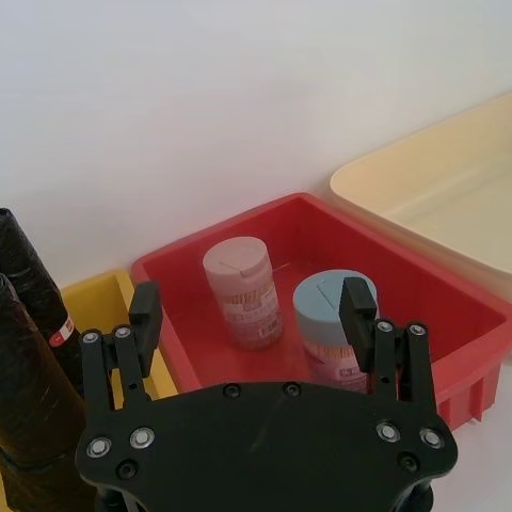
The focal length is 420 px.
From this vantage point, how far off is the slimmer black roll?
about 25.8 cm
Verify: width of the pink-lidded jar seen at (240, 288) > 8.2 cm? True or false?
false
distance camera the blue-lidded jar seen at (325, 320)
about 23.9 cm
how long the pink-lidded jar seen at (240, 288) is?
about 9.1 cm
